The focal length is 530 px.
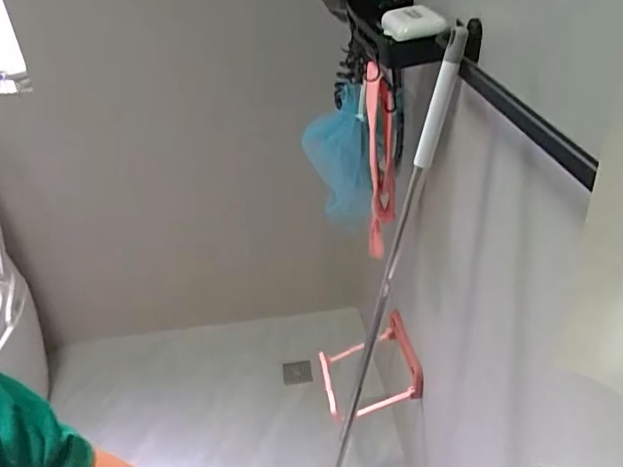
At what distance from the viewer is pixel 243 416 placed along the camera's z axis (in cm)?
167.9

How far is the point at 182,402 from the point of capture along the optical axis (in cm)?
169.9

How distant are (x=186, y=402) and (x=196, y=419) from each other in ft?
0.21

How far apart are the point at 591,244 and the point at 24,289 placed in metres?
1.68

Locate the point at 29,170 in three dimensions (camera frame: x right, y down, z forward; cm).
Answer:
(-78.5, -17.7, 151.5)

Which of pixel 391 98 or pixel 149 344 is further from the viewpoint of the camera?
pixel 149 344

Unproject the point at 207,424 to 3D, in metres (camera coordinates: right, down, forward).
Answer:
(-0.327, 0.605, 1.691)

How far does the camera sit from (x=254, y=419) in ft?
5.47

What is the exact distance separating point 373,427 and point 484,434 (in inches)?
21.62

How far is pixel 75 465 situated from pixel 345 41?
3.629 ft

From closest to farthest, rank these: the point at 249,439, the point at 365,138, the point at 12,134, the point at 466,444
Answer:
the point at 365,138, the point at 466,444, the point at 12,134, the point at 249,439

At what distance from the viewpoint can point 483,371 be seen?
3.682ft

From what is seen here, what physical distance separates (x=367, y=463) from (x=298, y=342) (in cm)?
47.2

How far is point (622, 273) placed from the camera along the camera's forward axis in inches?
10.60

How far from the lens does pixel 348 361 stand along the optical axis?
4.979ft

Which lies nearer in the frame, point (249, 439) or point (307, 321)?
point (249, 439)

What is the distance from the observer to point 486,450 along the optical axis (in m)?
1.12

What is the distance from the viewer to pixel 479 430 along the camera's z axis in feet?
3.71

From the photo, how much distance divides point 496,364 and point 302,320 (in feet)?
2.95

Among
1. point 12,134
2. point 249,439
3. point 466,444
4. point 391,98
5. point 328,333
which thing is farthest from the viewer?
point 328,333

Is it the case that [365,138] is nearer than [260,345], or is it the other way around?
[365,138]

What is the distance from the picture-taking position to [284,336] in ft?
6.20

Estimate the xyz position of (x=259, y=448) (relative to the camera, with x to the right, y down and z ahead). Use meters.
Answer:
(-0.160, 0.663, 1.643)
